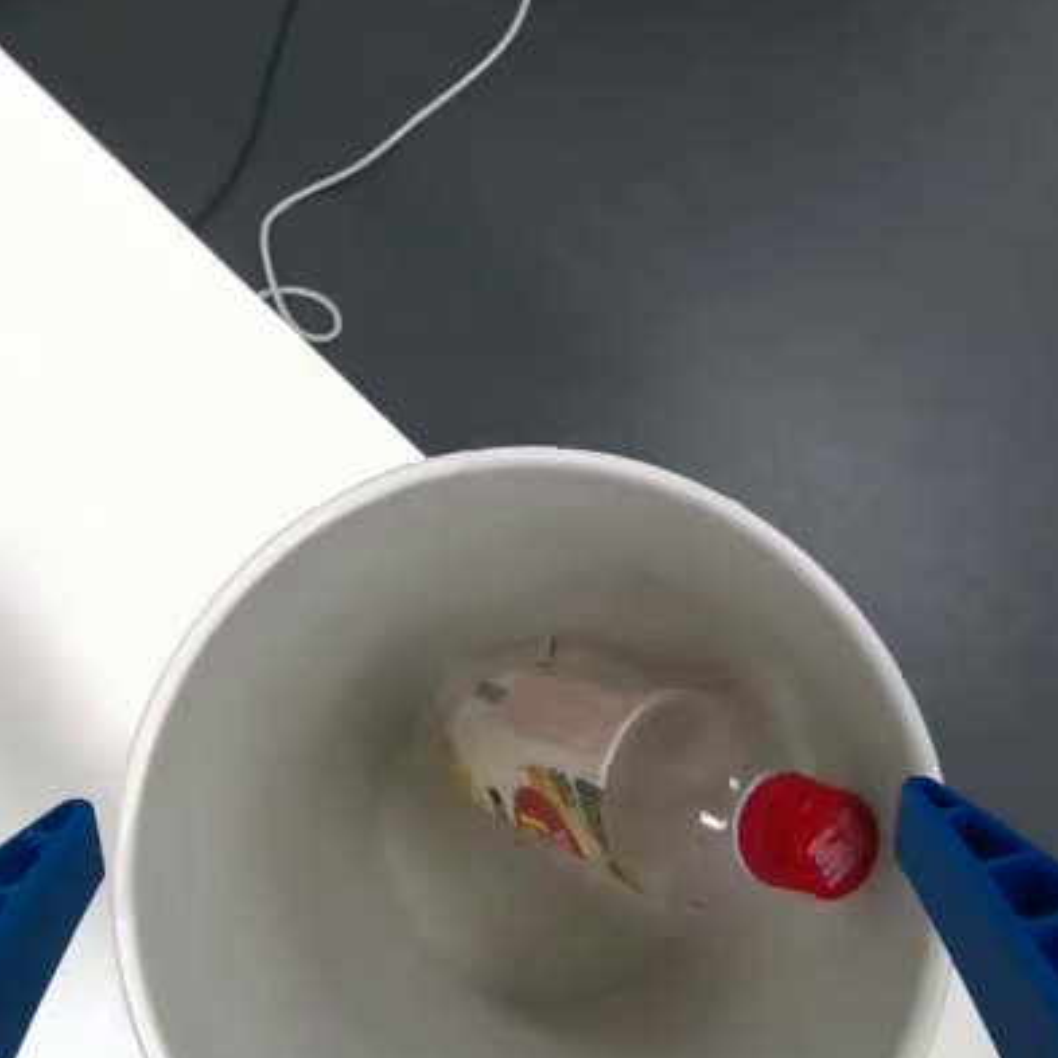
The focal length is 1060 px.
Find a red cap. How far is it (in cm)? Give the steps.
Location: (782, 833)
Edges: (790, 885), (824, 783)
Apparent size = sqrt((824 - 790)^2 + (885 - 783)^2) = 108 px
Real size: about 2.8 cm
Distance from the camera = focal length * real size / apparent size = 1060 * 2.8 / 108 = 27.5 cm
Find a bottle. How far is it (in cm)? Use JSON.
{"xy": [668, 795], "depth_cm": 33.2}
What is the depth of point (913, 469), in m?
1.239
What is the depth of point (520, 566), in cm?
36.2
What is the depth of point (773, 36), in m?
1.435
